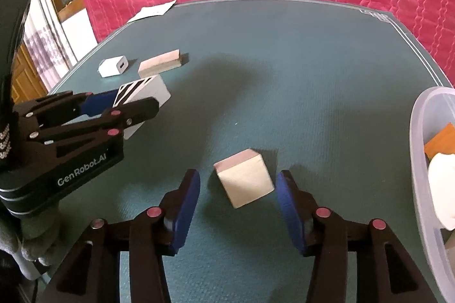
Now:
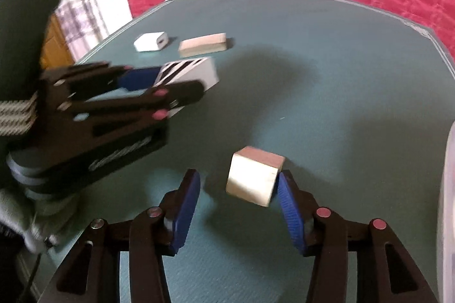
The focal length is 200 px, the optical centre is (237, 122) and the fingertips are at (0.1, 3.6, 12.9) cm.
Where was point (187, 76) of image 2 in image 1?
[140, 94]
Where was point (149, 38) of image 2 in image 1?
[110, 63]
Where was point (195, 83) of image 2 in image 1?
[149, 101]
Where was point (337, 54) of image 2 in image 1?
[292, 52]
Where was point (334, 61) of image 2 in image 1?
[291, 60]
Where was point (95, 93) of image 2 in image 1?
[64, 120]
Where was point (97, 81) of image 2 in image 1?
[63, 109]
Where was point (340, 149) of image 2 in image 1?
[302, 142]
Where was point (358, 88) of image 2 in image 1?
[317, 82]
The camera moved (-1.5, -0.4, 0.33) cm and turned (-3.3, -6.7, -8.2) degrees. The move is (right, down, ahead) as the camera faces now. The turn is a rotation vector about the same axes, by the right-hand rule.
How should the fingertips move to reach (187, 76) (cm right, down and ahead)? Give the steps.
In image 1: (140, 94)
Lens distortion: too large to triangulate
Estimated depth ~ 15.0 cm
Right of the camera ~ -3.9 cm
Down from the camera ~ -3.6 cm
Offset = (right, down, depth) - fingertips = (-3.9, -3.6, 15.0) - (0.1, 3.6, 12.9) = (-4.0, -7.2, 2.1) cm
Between the fingers? no
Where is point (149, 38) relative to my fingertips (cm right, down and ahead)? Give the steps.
In image 1: (110, 63)
Lens distortion: too large to triangulate
Estimated depth ~ 26.4 cm
Right of the camera ~ -13.4 cm
Down from the camera ~ -12.9 cm
Offset = (right, down, depth) - fingertips = (-13.4, -12.9, 26.4) - (0.1, 3.6, 12.9) = (-13.5, -16.5, 13.5) cm
Between the fingers? no
